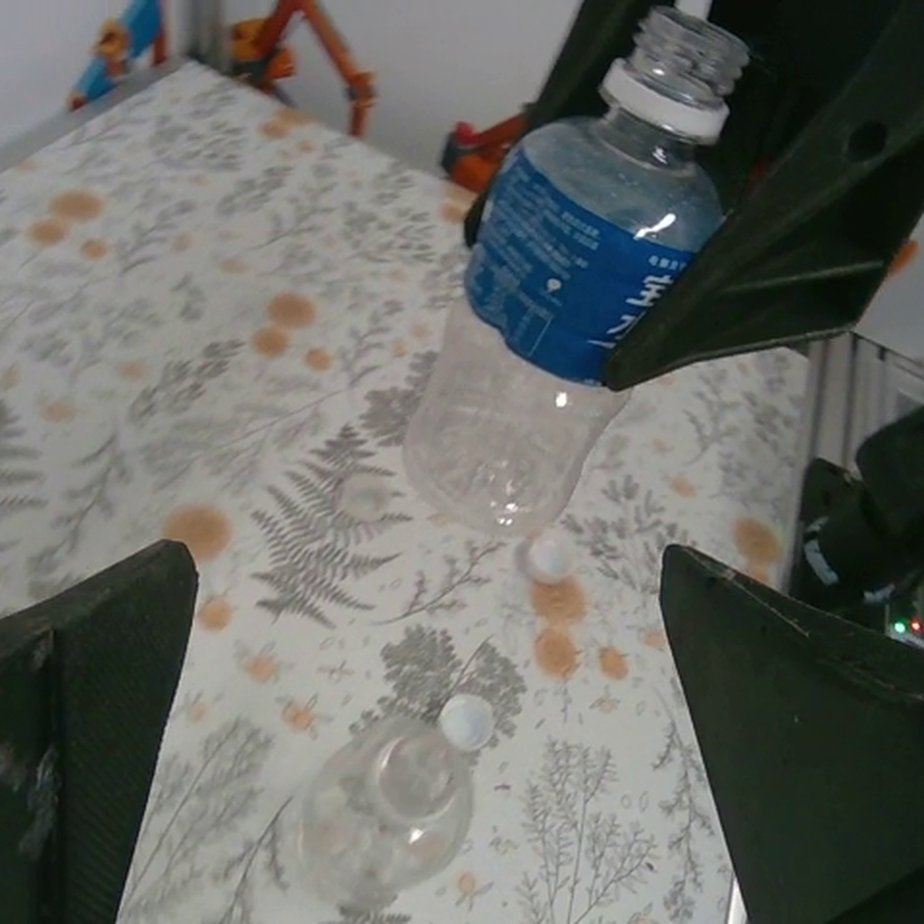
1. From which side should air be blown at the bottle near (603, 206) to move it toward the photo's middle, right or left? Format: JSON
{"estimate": "right"}
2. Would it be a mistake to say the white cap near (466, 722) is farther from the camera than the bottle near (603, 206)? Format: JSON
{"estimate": "no"}
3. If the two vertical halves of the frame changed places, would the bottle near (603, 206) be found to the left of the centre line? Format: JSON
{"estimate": "yes"}
